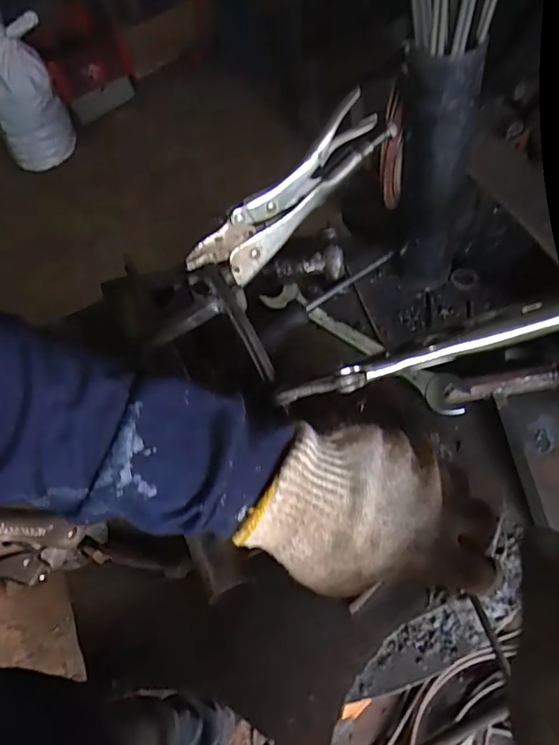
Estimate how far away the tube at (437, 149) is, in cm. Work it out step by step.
Edge pixels: (447, 56), (423, 288)
Actual span across the line of sight ≈ 19.0 cm
Span in pixels = √((447 − 423)² + (288 − 56)²) = 233 px
Focal length ≈ 530 px
Depth = focal length × actual span ÷ span in pixels = 530 × 19.0 ÷ 233 = 43.2 cm
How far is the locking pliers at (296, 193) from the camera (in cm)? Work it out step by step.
Edge pixels: (361, 91), (185, 268)
Actual span across the line of sight ≈ 17.7 cm
Span in pixels = √((361 − 185)² + (268 − 91)²) = 250 px
Depth = focal length × actual span ÷ span in pixels = 530 × 17.7 ÷ 250 = 37.5 cm
